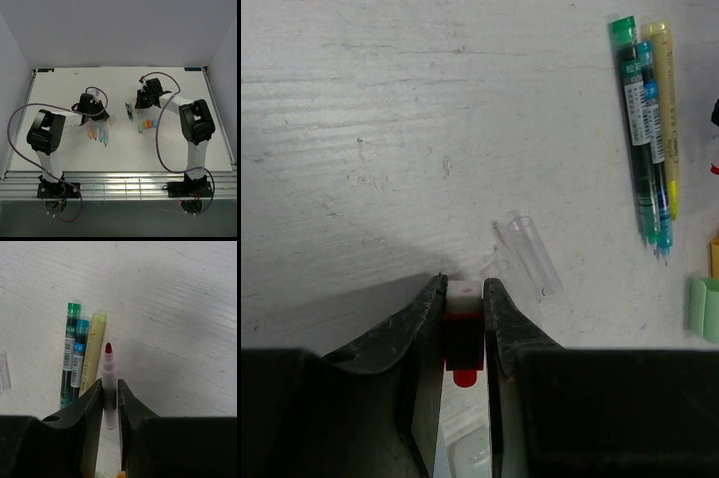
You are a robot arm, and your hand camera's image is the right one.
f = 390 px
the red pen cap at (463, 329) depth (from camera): 12.8cm
